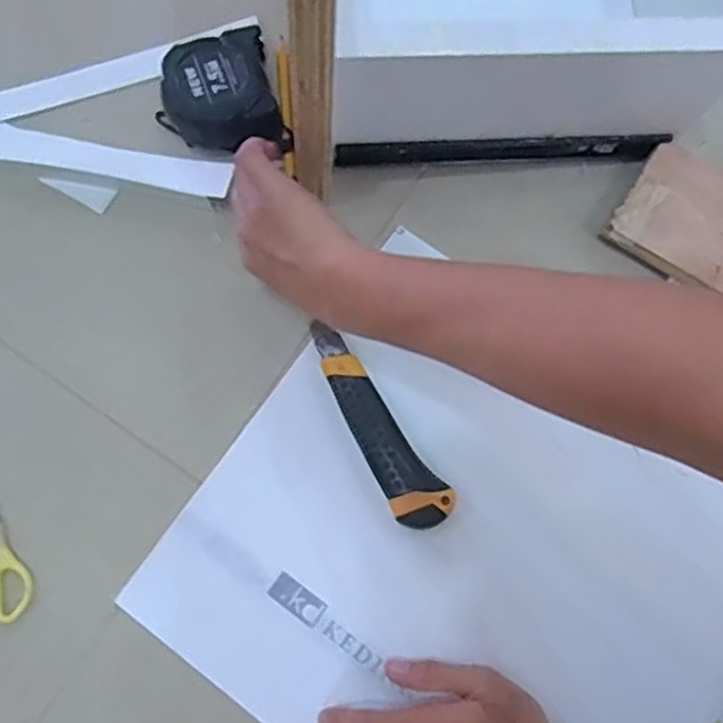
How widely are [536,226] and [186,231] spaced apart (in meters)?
0.266

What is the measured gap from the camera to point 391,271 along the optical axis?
14.12 inches

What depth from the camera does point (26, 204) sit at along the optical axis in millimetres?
534

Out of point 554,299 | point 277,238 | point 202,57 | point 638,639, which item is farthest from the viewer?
point 202,57

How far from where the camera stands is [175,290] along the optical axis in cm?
51.9

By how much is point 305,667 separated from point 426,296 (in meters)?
0.276

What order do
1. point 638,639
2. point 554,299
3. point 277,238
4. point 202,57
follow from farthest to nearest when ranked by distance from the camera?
point 202,57 > point 638,639 > point 277,238 > point 554,299

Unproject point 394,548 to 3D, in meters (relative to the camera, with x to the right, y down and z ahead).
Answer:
(0.023, 0.129, 0.477)

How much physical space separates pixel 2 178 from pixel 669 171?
0.498 metres

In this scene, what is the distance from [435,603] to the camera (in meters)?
0.468

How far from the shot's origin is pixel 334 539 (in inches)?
18.88

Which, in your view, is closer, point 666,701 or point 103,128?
point 666,701

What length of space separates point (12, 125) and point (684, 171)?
0.509 metres

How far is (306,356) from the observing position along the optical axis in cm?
49.3

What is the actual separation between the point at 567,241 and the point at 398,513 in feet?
0.791

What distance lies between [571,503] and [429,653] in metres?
0.138

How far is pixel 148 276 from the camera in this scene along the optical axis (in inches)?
20.52

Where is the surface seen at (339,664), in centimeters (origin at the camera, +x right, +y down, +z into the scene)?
(-1.4, 20.1, 46.2)

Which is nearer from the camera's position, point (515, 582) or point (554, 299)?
point (554, 299)

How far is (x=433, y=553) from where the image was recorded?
0.474 meters

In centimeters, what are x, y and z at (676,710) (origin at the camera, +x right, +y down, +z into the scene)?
(20.4, 22.6, 44.7)

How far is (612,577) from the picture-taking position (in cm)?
45.9
